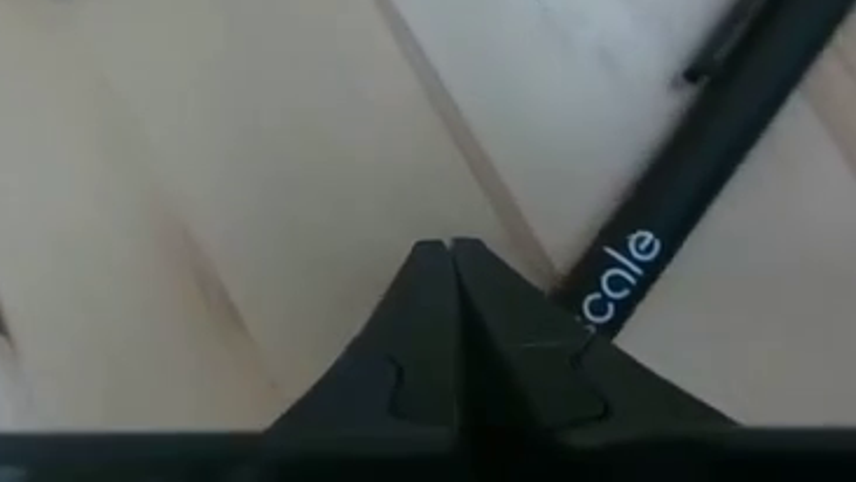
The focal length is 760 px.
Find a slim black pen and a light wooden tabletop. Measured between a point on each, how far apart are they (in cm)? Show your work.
Slim black pen: at (726, 148), depth ≈ 9.1 cm
Light wooden tabletop: at (326, 19), depth ≈ 9.6 cm
Difference in the image plane ≈ 5.1 cm
Depth difference = 9.6 - 9.1 = 0.5 cm
Total distance = √(difference in the image plane² + depth difference²) = √(5.1² + 0.5²) = 5.1 cm
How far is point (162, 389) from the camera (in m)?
0.10
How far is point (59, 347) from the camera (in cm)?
9.9
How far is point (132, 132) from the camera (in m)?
0.10
